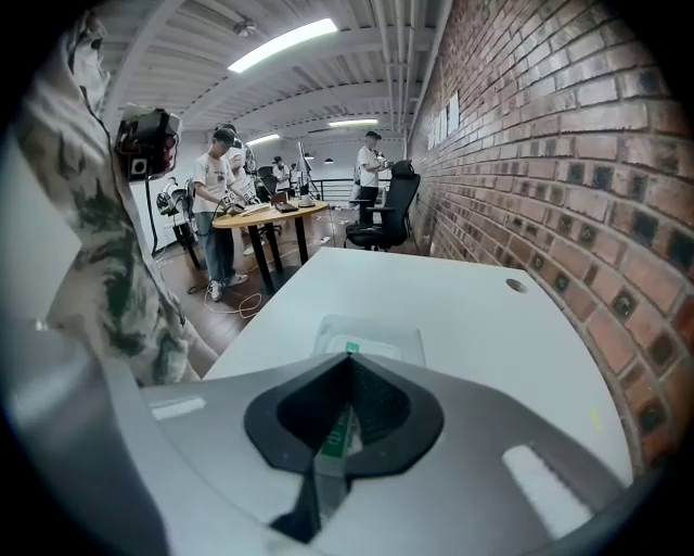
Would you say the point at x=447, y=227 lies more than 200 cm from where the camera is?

No

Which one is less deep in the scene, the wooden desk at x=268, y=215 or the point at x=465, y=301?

The point at x=465, y=301

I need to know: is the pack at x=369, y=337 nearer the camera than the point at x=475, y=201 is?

Yes

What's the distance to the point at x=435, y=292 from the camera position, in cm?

26.3 cm

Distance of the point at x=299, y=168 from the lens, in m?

1.036 m

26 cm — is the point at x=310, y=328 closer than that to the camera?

Yes

